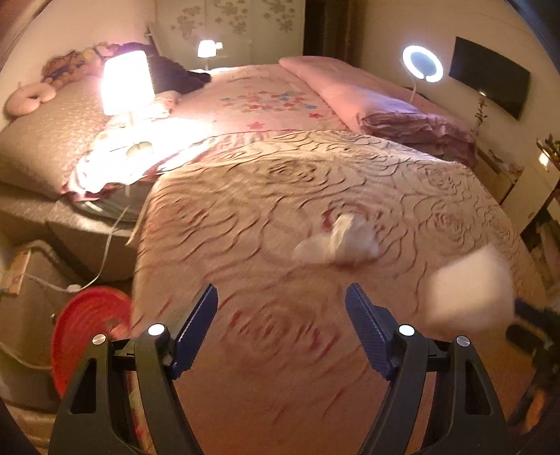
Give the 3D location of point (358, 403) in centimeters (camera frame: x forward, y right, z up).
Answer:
(10.8, 5.5, -11.9)

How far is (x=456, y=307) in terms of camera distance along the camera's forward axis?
0.151 metres

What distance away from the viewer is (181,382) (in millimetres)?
112

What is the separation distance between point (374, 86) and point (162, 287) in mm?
1134

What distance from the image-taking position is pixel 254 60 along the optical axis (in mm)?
2510

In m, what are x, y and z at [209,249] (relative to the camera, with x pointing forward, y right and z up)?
(0.182, -0.062, -0.014)

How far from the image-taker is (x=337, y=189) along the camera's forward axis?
0.790 ft

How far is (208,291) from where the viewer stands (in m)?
0.104

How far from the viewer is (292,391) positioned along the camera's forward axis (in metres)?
0.115

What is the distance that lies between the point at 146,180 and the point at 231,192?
0.472 meters

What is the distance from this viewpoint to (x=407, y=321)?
147mm

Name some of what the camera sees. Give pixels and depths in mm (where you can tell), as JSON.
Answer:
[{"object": "crumpled scrap", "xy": [341, 242], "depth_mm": 163}, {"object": "basin", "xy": [88, 333]}, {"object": "pale pink sheet", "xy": [266, 98], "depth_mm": 861}]

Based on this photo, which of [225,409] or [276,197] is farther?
[276,197]

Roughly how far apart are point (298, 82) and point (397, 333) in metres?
1.403

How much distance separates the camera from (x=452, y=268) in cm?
17.9

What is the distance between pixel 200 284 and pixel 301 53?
3718 millimetres

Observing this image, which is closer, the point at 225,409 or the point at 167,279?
the point at 225,409

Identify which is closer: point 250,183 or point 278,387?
point 278,387
